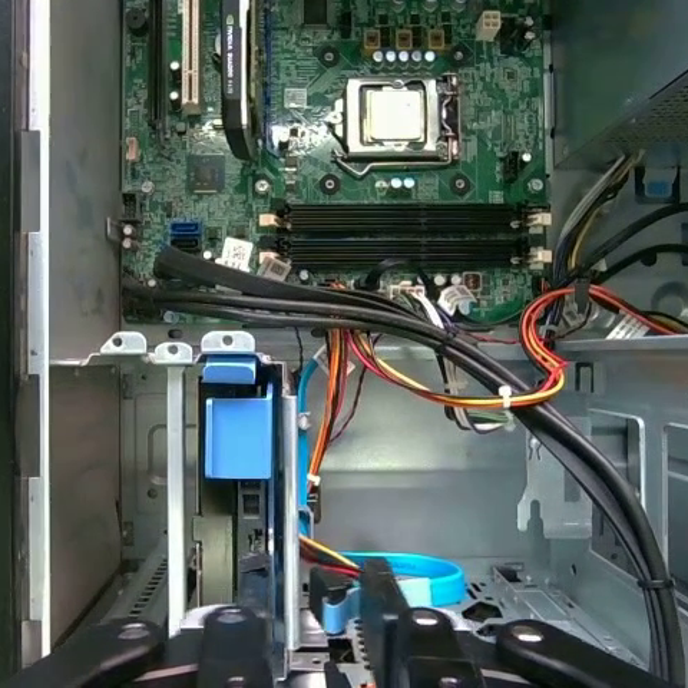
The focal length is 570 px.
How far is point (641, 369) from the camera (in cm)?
24.0
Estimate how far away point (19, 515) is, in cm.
17.2
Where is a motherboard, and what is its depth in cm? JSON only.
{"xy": [310, 142], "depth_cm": 32.7}
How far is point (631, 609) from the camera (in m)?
0.25
